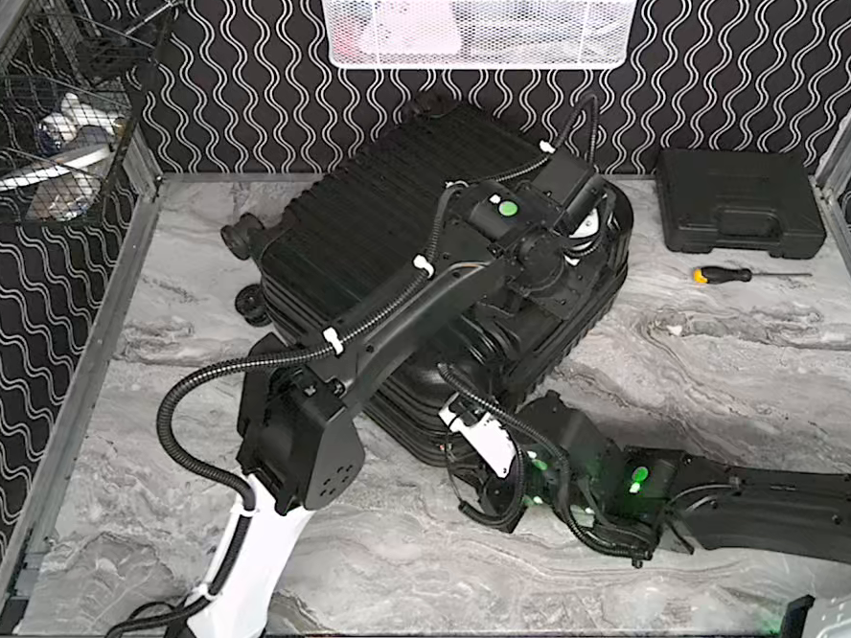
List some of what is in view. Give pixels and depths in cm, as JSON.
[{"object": "black plastic tool case", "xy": [753, 201], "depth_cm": 112.6}, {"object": "black wire mesh basket", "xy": [42, 127], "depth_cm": 85.5}, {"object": "yellow black handled screwdriver", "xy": [704, 274], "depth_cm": 107.7}]
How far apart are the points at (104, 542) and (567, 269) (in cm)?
63.3
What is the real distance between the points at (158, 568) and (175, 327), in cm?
33.5
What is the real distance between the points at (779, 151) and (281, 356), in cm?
100.8
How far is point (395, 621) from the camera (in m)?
0.796
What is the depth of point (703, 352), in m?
1.018
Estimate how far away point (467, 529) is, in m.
0.862
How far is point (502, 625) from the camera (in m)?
0.795
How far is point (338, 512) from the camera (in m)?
0.872
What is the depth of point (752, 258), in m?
1.098
